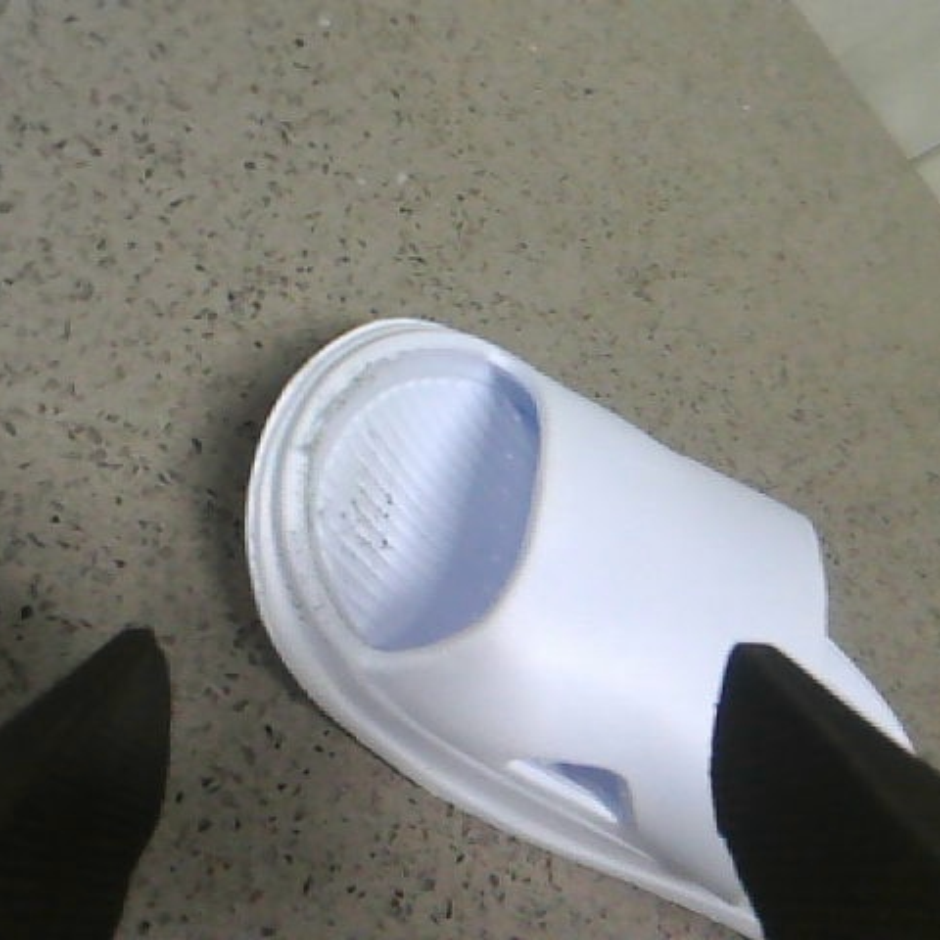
[request] How far is the fingertip position from the slipper located at (512, 588) (inches)? Format: JSON
[reply] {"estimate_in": 2.6}
